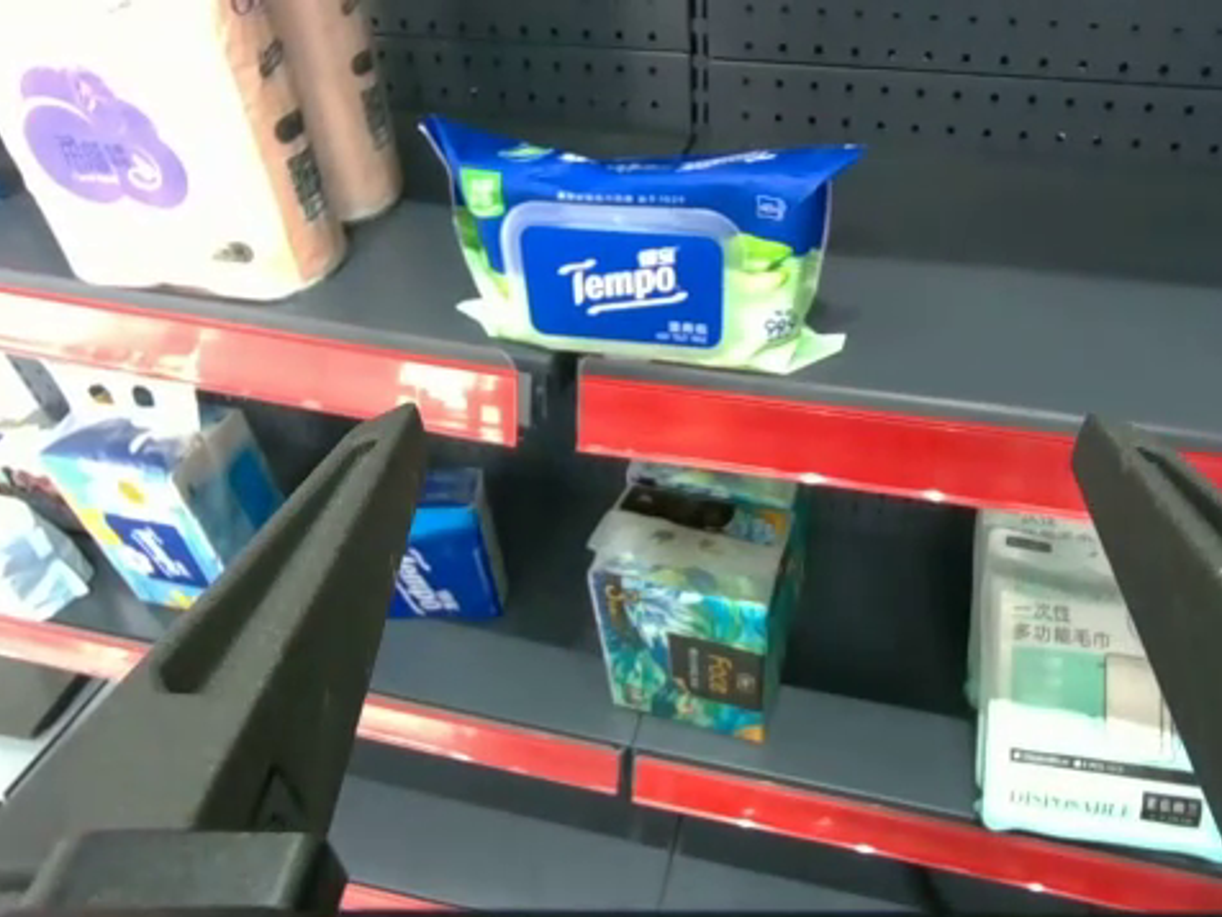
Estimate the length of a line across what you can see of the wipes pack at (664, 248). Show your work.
Real span ≈ 17.2 cm
Edge pixels: (458, 233), (819, 260)
Apparent span = sqrt((819 - 458)^2 + (260 - 233)^2) = 362 px
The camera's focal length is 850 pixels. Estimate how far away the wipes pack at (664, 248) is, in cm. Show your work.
Depth = focal length * real span / apparent span = 850 * 17.2 / 362 = 40.4 cm
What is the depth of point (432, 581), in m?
0.77
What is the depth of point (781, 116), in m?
0.62
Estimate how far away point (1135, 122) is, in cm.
56.8
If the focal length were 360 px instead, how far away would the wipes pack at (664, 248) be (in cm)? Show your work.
Depth = focal length * real span / apparent span = 360 * 17.2 / 362 = 17.1 cm
